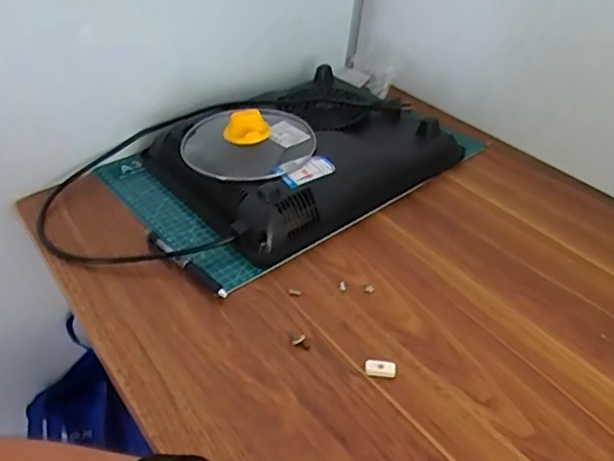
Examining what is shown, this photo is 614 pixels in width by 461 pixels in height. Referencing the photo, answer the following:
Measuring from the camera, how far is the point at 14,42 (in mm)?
486

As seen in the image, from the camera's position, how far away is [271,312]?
0.54m

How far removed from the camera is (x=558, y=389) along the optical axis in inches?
18.88

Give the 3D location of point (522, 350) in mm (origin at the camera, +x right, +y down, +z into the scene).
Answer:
(198, 111, 513)

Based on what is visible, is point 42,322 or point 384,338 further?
point 42,322

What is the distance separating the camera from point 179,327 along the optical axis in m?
0.54

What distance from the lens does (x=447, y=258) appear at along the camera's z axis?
608 millimetres

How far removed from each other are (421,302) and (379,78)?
0.46 metres

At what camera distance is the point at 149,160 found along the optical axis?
2.373 feet

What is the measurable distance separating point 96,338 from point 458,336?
338 millimetres

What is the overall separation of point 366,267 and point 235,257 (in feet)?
0.46

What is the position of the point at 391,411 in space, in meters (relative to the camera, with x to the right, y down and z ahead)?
(0.070, 0.149, 0.459)

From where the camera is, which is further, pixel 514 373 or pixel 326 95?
pixel 326 95

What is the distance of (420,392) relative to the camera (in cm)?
47.4

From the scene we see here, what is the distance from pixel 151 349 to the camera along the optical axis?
51.2cm

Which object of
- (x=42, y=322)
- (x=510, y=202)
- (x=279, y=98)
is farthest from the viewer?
(x=42, y=322)

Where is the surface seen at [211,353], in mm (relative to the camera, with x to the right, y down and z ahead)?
(-86, 111, 504)

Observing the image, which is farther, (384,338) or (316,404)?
(384,338)

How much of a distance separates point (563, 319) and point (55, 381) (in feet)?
2.61

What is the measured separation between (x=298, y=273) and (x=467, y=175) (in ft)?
0.93

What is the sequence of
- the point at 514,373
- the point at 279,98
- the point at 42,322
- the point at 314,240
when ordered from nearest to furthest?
1. the point at 514,373
2. the point at 314,240
3. the point at 279,98
4. the point at 42,322

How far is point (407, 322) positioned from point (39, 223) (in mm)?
450

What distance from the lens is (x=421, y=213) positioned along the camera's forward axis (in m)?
0.66
